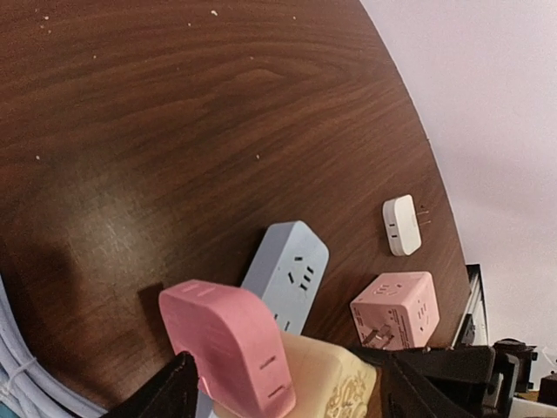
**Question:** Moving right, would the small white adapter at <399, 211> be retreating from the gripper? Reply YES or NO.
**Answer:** YES

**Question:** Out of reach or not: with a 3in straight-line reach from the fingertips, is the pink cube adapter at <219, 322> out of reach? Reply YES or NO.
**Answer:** NO

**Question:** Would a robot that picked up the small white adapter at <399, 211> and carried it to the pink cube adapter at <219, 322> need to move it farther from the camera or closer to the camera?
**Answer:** Closer

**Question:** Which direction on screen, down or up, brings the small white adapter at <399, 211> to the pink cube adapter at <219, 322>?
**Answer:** Down

